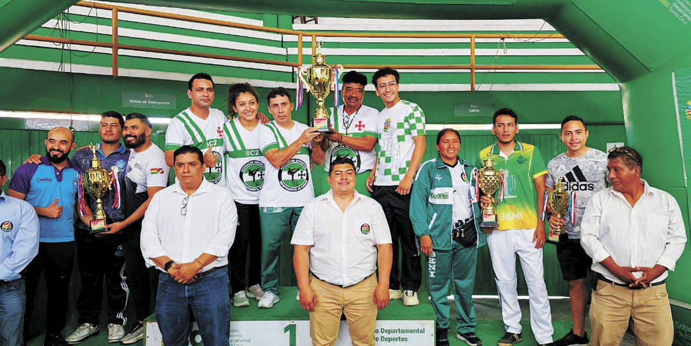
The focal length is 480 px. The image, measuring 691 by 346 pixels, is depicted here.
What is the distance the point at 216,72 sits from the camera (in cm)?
662

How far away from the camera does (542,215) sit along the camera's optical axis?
423 cm

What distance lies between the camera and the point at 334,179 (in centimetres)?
353

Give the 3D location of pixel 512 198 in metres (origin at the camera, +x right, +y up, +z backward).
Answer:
(1.48, -0.23, -4.23)

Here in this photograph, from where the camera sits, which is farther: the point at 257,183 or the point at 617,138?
the point at 617,138

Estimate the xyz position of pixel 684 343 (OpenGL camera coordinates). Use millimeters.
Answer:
(2740, -1374, -3859)

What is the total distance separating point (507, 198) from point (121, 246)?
3597 mm

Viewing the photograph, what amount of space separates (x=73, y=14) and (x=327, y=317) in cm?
526

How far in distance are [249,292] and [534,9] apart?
11.7 feet

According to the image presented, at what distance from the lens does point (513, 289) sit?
4199 millimetres

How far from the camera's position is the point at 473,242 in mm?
4164

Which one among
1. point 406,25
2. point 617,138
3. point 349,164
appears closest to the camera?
point 349,164

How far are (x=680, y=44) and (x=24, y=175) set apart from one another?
560 cm

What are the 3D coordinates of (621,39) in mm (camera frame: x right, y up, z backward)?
(2243, 1083, -3883)

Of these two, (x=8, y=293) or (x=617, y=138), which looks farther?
(x=617, y=138)

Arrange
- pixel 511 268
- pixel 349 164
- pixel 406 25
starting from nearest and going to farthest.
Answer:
1. pixel 349 164
2. pixel 511 268
3. pixel 406 25

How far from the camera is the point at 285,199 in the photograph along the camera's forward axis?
413cm

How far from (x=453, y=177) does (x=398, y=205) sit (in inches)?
21.5

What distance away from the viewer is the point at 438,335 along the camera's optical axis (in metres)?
4.16

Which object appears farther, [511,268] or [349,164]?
[511,268]

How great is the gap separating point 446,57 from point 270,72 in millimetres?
2854

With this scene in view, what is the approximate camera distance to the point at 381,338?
389cm

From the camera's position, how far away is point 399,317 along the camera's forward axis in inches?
152
